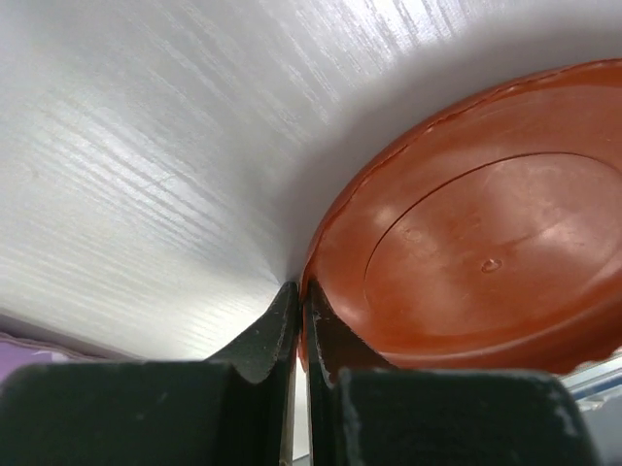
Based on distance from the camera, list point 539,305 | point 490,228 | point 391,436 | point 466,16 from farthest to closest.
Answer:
point 539,305 → point 490,228 → point 466,16 → point 391,436

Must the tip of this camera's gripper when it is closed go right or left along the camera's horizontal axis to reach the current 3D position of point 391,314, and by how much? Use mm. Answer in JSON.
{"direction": "right", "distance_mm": 38}

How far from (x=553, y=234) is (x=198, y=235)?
0.425ft

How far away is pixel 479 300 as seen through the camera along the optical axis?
164mm

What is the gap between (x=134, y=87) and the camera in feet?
0.30

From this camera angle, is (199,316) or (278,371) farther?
(199,316)

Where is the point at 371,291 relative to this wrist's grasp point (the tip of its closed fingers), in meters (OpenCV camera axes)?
(0.028, 0.002, 0.004)

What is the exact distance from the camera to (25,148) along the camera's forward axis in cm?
9.8

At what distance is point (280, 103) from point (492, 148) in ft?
0.21

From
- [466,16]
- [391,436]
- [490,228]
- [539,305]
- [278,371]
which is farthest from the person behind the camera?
[539,305]

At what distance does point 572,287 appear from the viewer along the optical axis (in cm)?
16.4

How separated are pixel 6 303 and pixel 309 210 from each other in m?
0.11

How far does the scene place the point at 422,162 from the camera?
4.57 inches

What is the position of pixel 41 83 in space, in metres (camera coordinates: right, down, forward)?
(-0.063, -0.036, 0.088)

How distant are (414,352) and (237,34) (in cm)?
15.5

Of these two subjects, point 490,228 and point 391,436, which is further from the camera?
point 490,228

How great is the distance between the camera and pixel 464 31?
3.71 inches

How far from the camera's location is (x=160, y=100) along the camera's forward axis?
9.5 cm

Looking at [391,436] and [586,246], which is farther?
[586,246]

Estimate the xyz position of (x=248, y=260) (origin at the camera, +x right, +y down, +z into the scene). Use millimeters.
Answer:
(-23, 9, 139)

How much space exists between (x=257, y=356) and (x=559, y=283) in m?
0.14

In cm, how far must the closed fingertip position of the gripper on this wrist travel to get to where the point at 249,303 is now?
2.4

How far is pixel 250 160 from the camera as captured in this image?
111 mm

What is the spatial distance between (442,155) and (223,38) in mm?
70

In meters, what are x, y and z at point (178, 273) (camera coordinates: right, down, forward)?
(-0.048, 0.013, 0.138)

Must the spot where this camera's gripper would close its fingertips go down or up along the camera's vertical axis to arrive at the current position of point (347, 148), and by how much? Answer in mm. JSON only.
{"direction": "up", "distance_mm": 46}

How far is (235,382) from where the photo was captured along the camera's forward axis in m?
0.04
